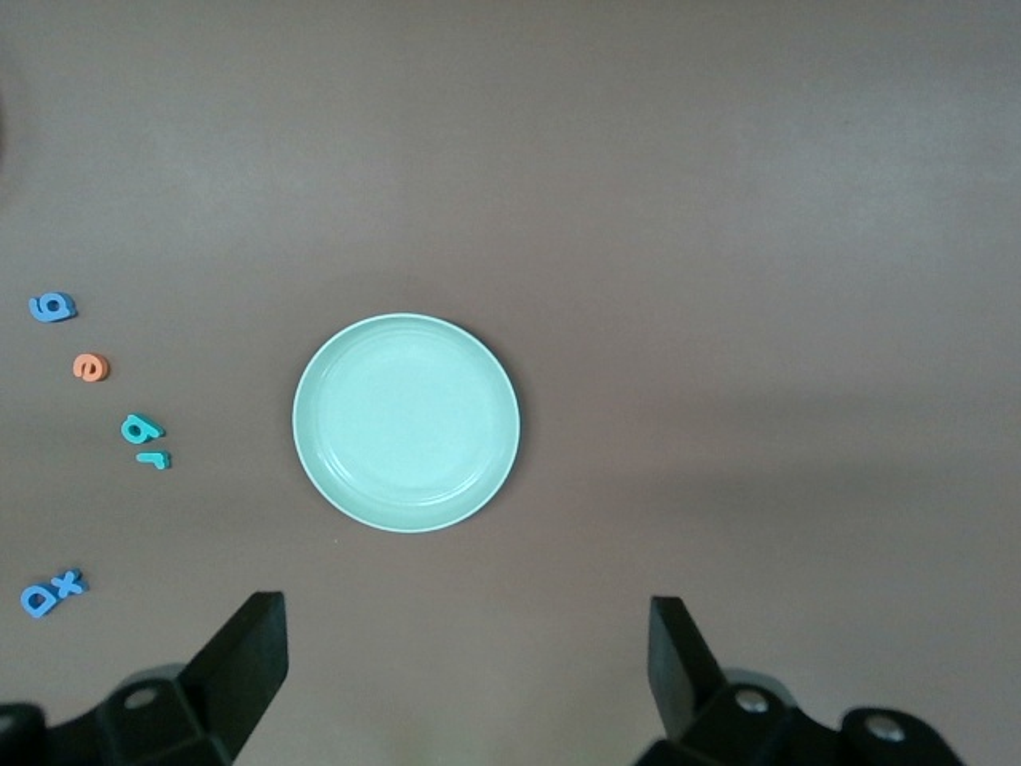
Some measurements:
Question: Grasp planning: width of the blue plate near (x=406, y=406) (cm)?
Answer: 19.8 cm, roughly.

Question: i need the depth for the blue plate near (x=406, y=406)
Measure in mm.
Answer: Depth: 559 mm.

